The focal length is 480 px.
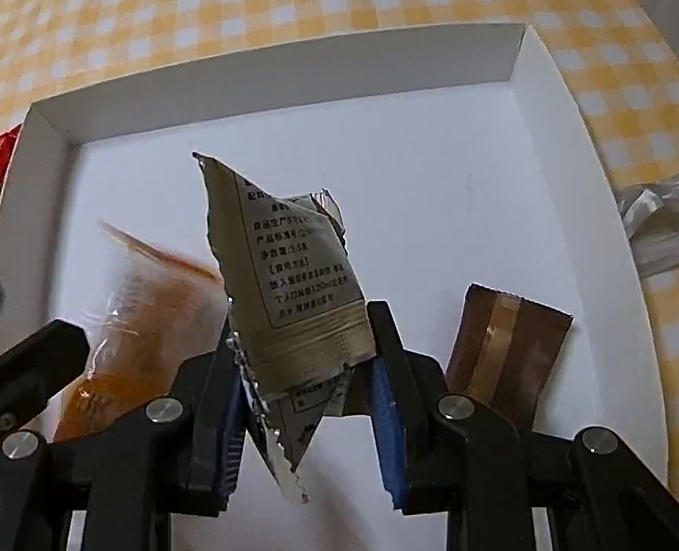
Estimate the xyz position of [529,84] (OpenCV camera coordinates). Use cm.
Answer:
(11.6, -10.9, 25.6)

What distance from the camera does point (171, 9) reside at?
32.4 cm

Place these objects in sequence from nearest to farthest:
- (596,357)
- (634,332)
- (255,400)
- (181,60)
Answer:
(255,400) < (634,332) < (596,357) < (181,60)

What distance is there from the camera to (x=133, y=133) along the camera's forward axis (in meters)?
0.286

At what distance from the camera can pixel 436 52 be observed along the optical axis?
25.7 centimetres

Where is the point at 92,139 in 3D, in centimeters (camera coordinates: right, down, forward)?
(-16.6, -8.7, 28.3)

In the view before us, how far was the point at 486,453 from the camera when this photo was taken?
72 mm

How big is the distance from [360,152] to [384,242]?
57mm

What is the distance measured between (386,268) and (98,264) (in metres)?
0.166

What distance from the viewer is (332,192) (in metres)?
0.263

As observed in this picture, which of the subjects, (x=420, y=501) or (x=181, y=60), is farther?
(x=181, y=60)

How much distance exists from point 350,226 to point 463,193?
2.57 inches

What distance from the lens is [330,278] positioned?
105 mm

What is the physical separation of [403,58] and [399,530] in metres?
0.254

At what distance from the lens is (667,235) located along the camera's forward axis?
0.226 m

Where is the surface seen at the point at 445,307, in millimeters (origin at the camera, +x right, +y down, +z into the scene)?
(53, 17, 238)

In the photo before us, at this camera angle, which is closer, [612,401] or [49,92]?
[612,401]

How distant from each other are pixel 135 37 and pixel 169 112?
4.25 inches

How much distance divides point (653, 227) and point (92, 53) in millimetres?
414

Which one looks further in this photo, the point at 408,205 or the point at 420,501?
the point at 408,205

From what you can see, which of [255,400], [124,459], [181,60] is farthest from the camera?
[181,60]

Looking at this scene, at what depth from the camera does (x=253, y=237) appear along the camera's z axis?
9.2cm

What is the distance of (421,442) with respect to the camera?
79mm
